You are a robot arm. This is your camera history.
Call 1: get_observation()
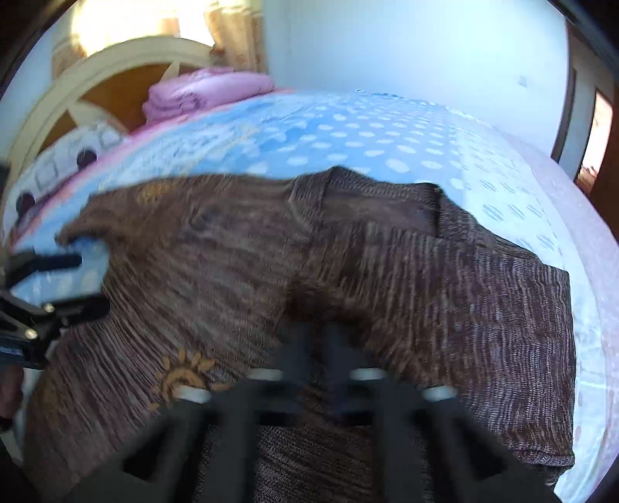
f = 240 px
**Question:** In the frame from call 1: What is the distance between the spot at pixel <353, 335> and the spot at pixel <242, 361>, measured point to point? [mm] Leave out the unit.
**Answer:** 62

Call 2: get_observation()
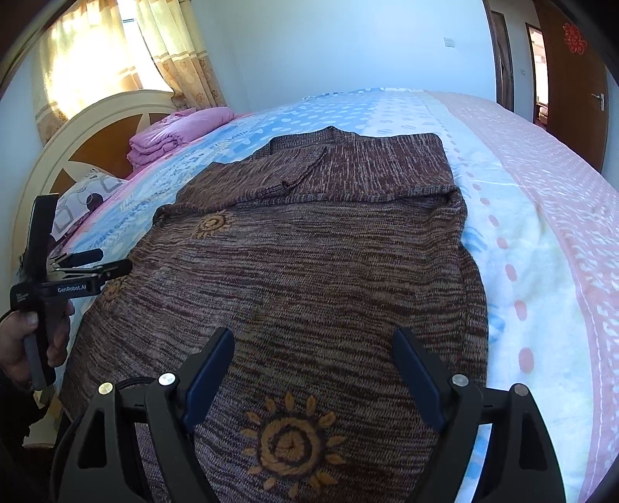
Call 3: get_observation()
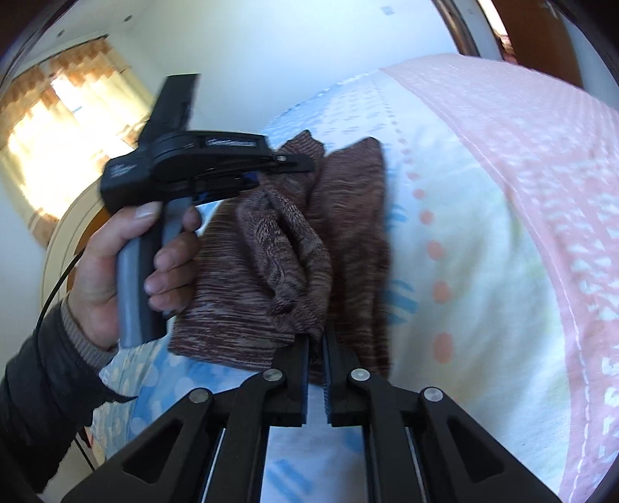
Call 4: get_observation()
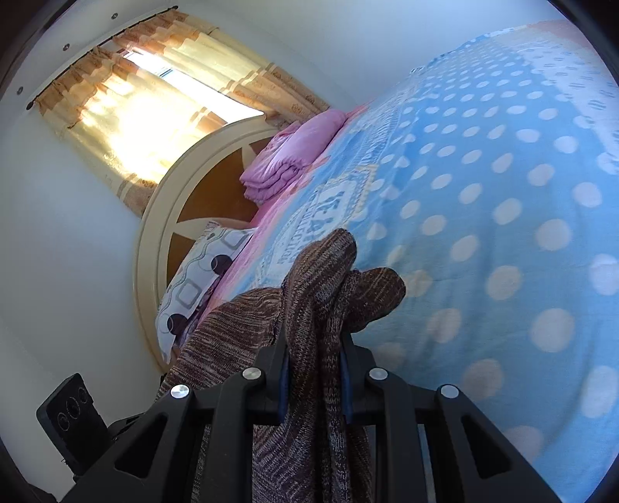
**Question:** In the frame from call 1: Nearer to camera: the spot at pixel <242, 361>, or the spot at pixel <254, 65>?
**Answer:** spot at pixel <242, 361>

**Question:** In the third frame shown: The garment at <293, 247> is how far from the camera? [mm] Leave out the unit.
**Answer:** 135

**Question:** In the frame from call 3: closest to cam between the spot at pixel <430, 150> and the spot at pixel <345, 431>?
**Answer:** spot at pixel <345, 431>

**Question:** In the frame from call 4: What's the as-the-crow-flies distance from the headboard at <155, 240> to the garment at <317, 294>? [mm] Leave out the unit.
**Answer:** 1170

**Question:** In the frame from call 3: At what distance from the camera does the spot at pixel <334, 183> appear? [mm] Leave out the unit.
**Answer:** 206

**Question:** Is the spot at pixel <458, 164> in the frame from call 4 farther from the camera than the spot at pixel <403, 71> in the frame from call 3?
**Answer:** No.

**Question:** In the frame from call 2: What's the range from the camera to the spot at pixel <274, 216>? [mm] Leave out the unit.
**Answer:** 222

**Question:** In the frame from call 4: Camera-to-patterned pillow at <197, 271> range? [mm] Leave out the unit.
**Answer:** 786

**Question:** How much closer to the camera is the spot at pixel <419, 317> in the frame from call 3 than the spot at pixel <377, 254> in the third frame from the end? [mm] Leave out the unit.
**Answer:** 46

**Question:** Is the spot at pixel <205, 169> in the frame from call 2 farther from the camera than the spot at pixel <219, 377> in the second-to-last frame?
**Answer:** Yes.

